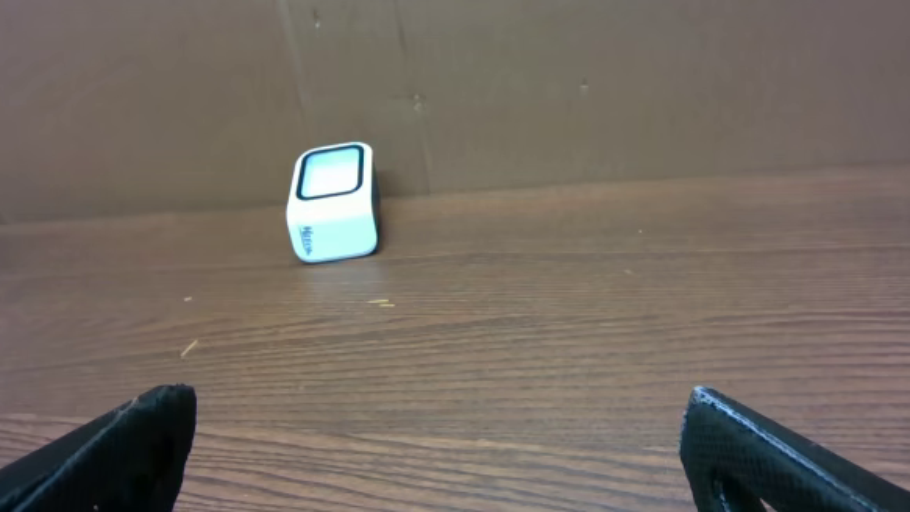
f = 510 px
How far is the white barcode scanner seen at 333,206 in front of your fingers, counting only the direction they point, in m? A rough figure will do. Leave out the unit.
0.41
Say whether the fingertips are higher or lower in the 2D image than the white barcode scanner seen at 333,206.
lower
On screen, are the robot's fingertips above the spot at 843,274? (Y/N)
N
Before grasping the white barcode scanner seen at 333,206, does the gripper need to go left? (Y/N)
Y
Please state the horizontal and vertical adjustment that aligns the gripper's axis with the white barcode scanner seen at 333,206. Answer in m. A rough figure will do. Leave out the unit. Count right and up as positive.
-0.11, -0.12
